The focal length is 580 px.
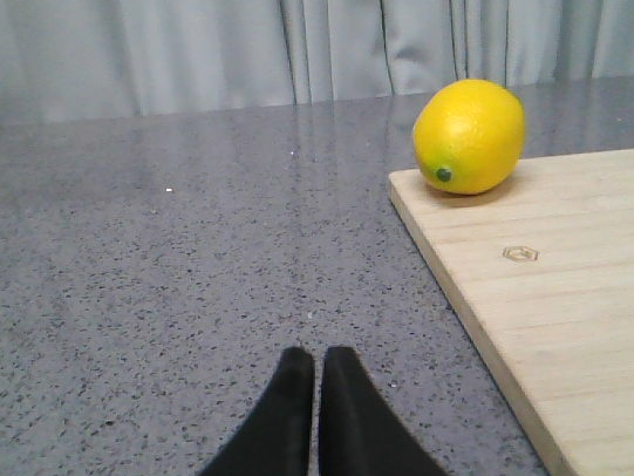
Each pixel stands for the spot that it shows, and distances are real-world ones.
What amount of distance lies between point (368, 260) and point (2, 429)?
194 millimetres

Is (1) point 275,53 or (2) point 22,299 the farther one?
(1) point 275,53

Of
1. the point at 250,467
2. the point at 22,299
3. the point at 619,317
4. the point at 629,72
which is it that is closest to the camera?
the point at 250,467

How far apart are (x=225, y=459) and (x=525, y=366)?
16.6 cm

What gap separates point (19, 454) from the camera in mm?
218

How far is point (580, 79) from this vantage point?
2.393 feet

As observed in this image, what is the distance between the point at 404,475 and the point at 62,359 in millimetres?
237

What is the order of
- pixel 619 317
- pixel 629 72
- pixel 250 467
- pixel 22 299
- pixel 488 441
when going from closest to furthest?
pixel 250 467, pixel 488 441, pixel 619 317, pixel 22 299, pixel 629 72

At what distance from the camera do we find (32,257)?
1.214ft

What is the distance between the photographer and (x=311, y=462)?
0.095m

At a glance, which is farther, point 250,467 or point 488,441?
point 488,441

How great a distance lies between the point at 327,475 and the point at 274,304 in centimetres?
20.0

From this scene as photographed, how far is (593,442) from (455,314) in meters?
0.104

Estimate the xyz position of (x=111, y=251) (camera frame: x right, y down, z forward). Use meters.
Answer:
(-0.131, 0.009, 0.371)

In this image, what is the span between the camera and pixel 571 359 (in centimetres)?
21.6

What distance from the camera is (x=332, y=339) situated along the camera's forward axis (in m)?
0.268

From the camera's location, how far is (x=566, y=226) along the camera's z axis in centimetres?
31.4

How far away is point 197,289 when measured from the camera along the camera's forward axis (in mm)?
319

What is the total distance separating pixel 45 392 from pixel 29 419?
0.016 m

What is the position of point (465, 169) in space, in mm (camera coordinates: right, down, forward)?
(86, -39, 331)

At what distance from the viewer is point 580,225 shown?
314 millimetres

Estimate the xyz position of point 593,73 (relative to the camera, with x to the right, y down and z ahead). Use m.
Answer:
(0.350, -0.209, 0.732)

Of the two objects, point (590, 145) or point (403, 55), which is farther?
point (403, 55)
